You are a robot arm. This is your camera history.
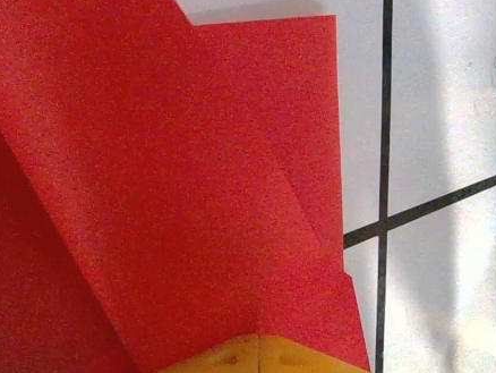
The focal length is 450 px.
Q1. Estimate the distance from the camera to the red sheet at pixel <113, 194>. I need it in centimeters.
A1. 6.6 centimetres.

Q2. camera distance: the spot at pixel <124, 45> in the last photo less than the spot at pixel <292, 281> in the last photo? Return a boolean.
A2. True

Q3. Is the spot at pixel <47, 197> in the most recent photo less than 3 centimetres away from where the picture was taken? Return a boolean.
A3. False

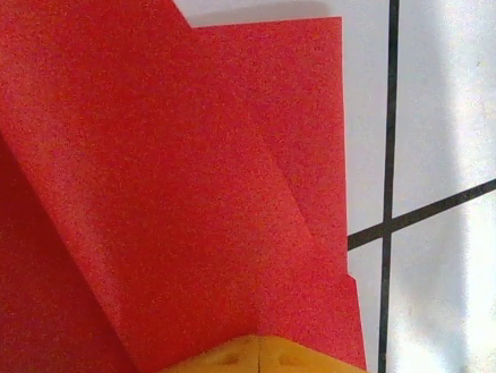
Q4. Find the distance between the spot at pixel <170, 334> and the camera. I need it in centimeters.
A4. 7.7 centimetres.

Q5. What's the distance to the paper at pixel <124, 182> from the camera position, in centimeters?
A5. 6.7 centimetres.

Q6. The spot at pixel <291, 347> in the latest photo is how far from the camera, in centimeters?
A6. 8.4 centimetres.

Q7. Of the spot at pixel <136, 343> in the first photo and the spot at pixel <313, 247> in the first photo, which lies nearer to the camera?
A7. The spot at pixel <136, 343> in the first photo.

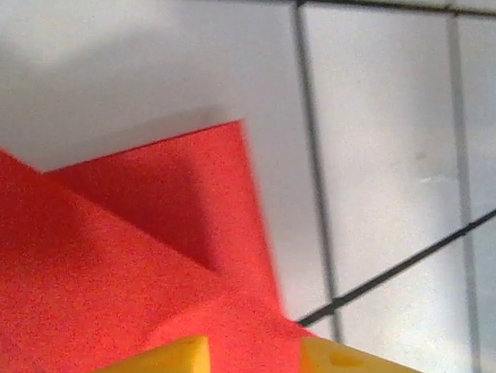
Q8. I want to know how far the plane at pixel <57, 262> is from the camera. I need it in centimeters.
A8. 9.2 centimetres.

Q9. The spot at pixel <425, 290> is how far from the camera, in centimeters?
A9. 18.9 centimetres.

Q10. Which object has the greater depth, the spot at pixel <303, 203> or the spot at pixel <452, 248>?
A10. The spot at pixel <452, 248>.

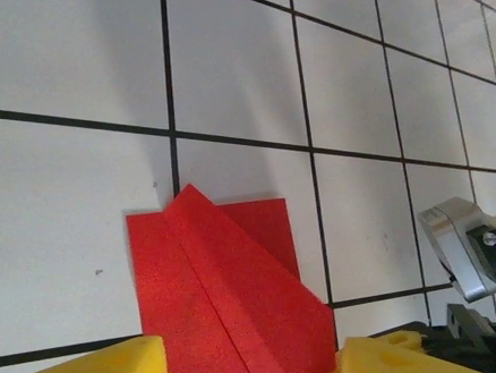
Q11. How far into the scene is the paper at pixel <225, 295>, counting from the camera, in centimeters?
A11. 22.8 centimetres.

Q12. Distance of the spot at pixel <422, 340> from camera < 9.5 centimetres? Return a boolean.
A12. False

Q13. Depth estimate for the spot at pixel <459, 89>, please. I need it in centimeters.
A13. 43.3 centimetres.

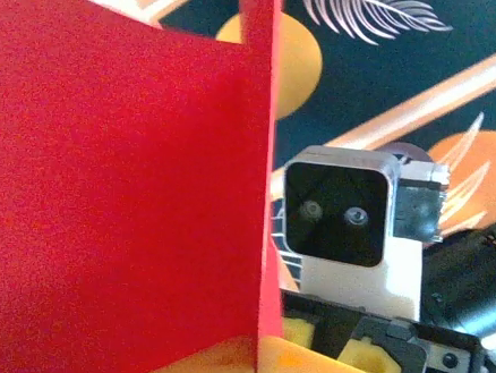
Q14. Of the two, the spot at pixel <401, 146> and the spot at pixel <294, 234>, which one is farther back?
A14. The spot at pixel <401, 146>.

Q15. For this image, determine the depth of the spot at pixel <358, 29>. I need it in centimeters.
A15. 67.6 centimetres.

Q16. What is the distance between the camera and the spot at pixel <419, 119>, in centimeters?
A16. 66.2 centimetres.

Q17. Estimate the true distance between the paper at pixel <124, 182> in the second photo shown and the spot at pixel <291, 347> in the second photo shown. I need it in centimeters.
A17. 4.4 centimetres.

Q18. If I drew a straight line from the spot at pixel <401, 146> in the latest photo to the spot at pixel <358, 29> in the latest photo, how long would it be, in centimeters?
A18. 18.8 centimetres.

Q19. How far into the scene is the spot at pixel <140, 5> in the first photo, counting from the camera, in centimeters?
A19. 6.2 centimetres.

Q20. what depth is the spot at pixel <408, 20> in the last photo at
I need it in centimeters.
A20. 65.9 centimetres.

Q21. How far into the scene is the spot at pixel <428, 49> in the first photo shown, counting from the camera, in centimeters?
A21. 12.1 centimetres.

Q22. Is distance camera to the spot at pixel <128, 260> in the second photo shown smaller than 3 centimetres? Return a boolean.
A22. False

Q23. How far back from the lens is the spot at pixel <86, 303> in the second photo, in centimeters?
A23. 6.9 centimetres.

